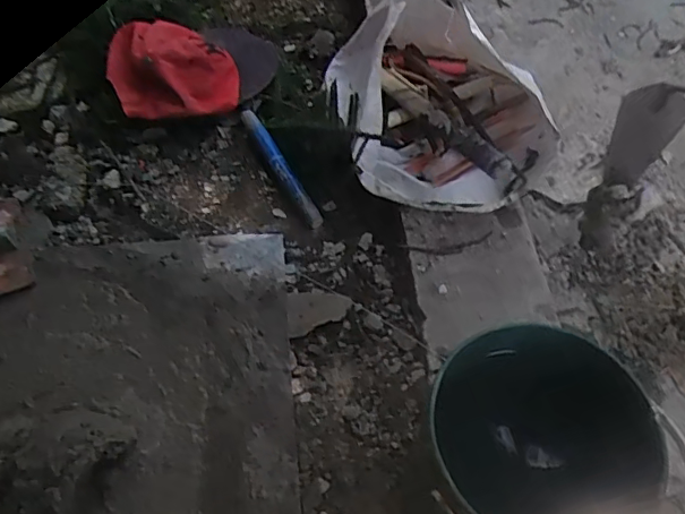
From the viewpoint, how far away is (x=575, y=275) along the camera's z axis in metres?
1.080

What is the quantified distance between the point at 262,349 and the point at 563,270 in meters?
0.587

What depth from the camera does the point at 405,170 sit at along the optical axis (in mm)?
860

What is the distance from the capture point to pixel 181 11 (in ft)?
3.671

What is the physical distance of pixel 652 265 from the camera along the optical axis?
1.090 metres

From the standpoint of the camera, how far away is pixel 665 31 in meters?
1.511

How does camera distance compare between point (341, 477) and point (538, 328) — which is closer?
point (538, 328)

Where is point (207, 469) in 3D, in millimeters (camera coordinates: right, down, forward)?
(-141, 223, 668)

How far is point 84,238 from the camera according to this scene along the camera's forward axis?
85.9 cm

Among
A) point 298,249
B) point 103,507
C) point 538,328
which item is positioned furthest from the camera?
point 298,249

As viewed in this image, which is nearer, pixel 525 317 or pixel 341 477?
pixel 341 477

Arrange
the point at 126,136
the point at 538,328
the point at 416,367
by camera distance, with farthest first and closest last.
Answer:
the point at 126,136
the point at 416,367
the point at 538,328

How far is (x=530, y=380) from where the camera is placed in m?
0.492

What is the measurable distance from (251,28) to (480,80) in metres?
0.432

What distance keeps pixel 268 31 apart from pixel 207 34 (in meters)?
0.131

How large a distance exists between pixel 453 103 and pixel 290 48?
0.370 meters

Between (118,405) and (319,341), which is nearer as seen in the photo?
(118,405)

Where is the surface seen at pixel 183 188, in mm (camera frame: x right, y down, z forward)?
(-229, -99, 920)

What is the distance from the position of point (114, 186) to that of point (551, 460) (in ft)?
2.209

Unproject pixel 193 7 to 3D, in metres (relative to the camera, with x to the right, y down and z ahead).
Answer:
(-0.273, -0.457, 1.164)

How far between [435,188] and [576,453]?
419 millimetres

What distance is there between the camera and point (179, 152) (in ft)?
3.112

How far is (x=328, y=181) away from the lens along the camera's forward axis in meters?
0.876
